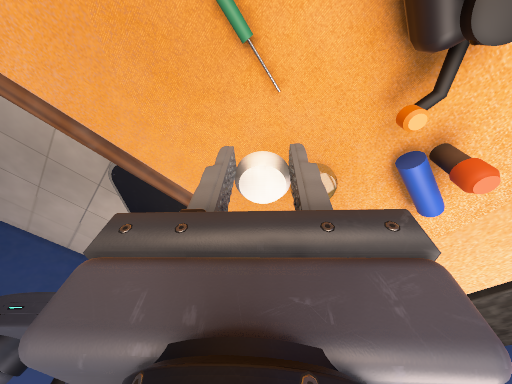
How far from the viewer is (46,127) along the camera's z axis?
1140 millimetres

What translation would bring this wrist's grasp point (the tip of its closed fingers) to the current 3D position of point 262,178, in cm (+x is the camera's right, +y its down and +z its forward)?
(0.0, 1.7, -0.7)

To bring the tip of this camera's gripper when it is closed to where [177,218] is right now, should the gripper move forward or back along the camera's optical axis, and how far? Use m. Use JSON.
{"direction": "back", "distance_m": 0.083}

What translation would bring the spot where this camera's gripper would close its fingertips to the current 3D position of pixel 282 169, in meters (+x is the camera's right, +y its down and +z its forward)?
(0.015, 0.011, -0.007)

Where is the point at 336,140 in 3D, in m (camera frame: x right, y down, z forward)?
(0.125, -0.080, 0.328)

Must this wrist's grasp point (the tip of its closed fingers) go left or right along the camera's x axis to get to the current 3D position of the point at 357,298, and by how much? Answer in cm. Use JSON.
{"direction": "right", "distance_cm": 2.0}

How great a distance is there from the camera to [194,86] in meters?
0.290

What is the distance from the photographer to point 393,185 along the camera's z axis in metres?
0.374

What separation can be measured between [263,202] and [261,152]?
1.59 inches

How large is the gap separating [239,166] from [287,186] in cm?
4.0

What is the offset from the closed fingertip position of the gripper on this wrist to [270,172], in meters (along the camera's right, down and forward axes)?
(0.006, 0.013, -0.009)

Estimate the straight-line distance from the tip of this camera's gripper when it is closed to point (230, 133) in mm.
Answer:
185

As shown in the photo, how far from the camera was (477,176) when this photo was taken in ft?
0.857

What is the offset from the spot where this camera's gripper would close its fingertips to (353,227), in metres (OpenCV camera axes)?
(0.028, 0.039, -0.092)

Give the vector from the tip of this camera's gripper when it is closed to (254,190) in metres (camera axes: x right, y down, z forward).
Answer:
(-0.006, 0.026, 0.000)

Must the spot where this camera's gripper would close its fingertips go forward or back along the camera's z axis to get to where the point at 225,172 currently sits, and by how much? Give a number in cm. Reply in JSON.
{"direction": "back", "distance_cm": 3.4}

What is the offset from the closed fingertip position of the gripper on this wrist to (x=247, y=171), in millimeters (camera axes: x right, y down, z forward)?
(-11, 12, -8)

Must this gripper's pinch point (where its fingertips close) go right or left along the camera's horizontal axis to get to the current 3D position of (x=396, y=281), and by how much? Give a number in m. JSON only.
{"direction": "right", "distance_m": 0.031}

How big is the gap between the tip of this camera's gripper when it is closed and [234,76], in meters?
0.177

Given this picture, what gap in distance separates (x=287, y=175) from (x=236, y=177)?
0.127ft
